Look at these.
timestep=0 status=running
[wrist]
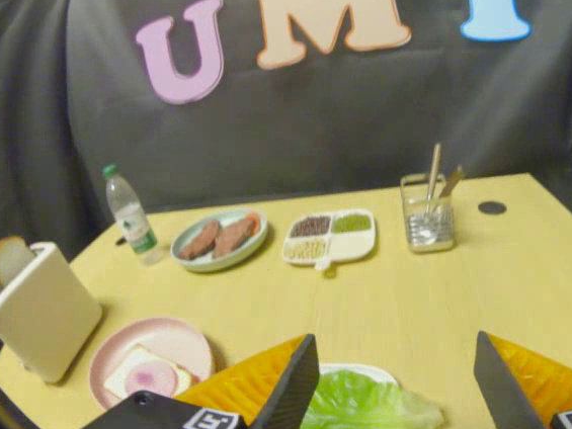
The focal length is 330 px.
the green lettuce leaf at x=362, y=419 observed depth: 237 millimetres
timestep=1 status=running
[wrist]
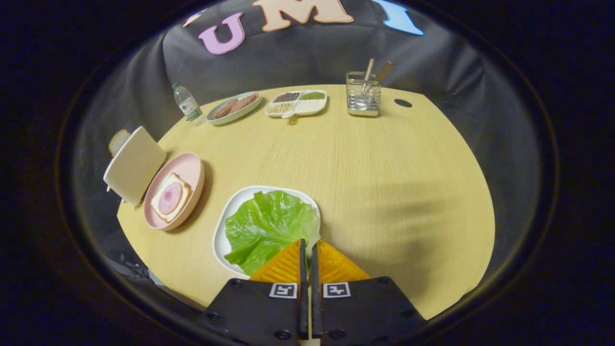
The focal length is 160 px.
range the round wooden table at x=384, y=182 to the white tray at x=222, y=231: 253 millimetres
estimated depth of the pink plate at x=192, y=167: 283 millimetres
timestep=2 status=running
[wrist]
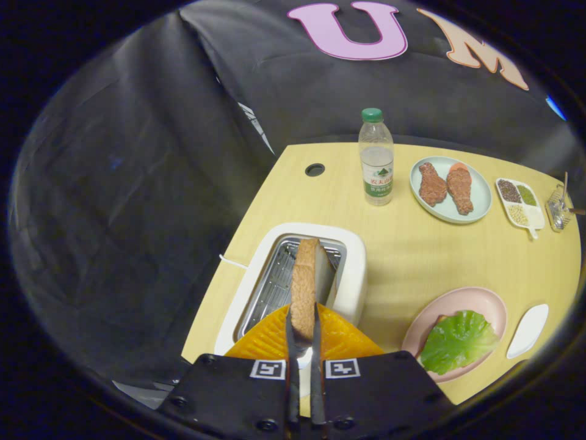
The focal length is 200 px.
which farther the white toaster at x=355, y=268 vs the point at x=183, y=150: the point at x=183, y=150
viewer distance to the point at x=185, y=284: 564 millimetres
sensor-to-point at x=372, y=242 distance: 353 millimetres
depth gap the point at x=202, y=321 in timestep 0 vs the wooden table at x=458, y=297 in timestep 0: 99 millimetres
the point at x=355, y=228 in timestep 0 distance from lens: 577 millimetres
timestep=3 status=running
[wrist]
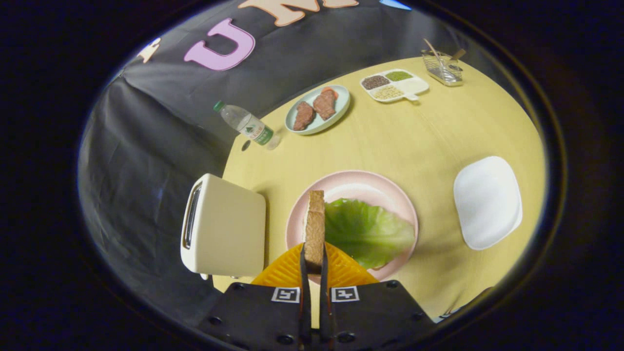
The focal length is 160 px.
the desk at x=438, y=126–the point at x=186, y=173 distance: 934 millimetres
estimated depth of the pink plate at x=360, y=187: 253 millimetres
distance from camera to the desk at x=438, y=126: 223 millimetres
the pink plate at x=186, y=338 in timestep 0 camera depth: 409 millimetres
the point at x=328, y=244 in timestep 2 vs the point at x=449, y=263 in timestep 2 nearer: the point at x=328, y=244 in timestep 2
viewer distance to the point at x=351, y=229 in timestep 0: 577 millimetres
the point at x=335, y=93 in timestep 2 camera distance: 485 millimetres
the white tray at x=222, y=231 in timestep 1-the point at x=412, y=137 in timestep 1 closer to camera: the white tray at x=222, y=231 in timestep 1
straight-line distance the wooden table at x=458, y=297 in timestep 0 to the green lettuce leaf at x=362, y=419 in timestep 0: 228 millimetres
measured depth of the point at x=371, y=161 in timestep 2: 302 millimetres
